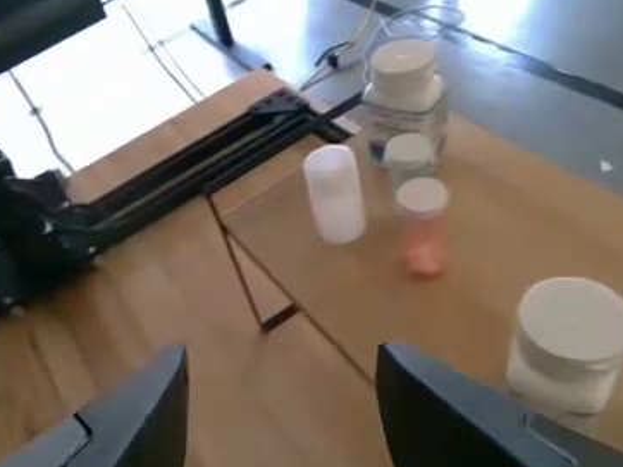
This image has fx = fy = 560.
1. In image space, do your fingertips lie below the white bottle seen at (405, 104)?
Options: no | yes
yes
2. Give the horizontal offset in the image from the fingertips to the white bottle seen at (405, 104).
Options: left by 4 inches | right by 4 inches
right by 4 inches
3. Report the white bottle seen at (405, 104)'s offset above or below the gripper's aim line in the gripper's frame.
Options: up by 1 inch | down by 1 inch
up by 1 inch
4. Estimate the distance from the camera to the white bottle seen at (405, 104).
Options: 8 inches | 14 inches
14 inches
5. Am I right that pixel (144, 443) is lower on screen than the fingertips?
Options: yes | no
yes
